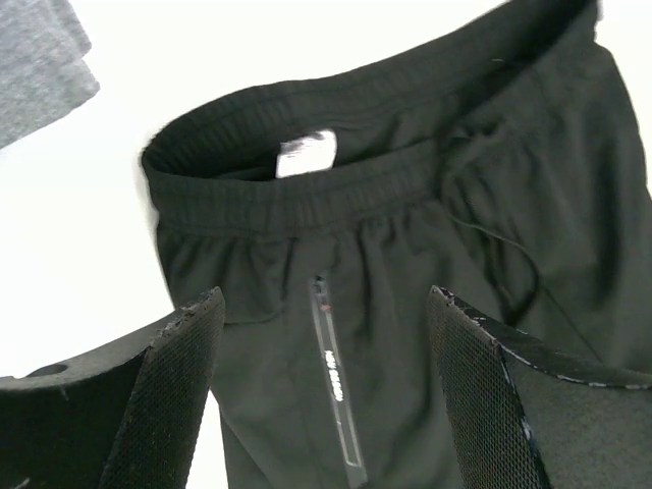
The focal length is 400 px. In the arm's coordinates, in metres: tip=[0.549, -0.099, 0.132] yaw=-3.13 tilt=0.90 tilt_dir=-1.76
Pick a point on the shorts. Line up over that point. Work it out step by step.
Shorts: at (408, 204)
Where the gripper would land: (289, 277)
Error right in the picture ≈ 0.082 m
Error up in the picture ≈ 0.046 m
Picture right, in the arm's axes = (cos(yaw), sin(yaw)) = (cos(-3.13), sin(-3.13)) = (-1.000, -0.012)
Picture up, in the arm's axes = (-sin(yaw), cos(yaw)) = (0.012, -1.000)
Move = error right * picture right + error up * picture up = 0.082 * (-1.000, -0.012) + 0.046 * (0.012, -1.000) = (-0.081, -0.047) m
Target = tip + move = (0.549, -0.099) + (-0.081, -0.047) = (0.468, -0.146) m
Length of the move = sqrt((-0.081)^2 + (-0.047)^2) = 0.094 m
Lined up to begin with (within 0.02 m)? 0.094 >= 0.02, so no
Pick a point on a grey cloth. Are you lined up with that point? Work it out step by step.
Grey cloth: at (41, 61)
Where the gripper would land: (289, 277)
Error right in the picture ≈ -0.099 m
Error up in the picture ≈ 0.085 m
Picture right, in the arm's axes = (cos(yaw), sin(yaw)) = (cos(-3.13), sin(-3.13)) = (-1.000, -0.012)
Picture up, in the arm's axes = (-sin(yaw), cos(yaw)) = (0.012, -1.000)
Move = error right * picture right + error up * picture up = -0.099 * (-1.000, -0.012) + 0.085 * (0.012, -1.000) = (0.100, -0.084) m
Target = tip + move = (0.549, -0.099) + (0.100, -0.084) = (0.649, -0.183) m
Length of the move = sqrt(0.100^2 + (-0.084)^2) = 0.131 m
Lined up (within 0.02 m)? 0.131 >= 0.02, so no
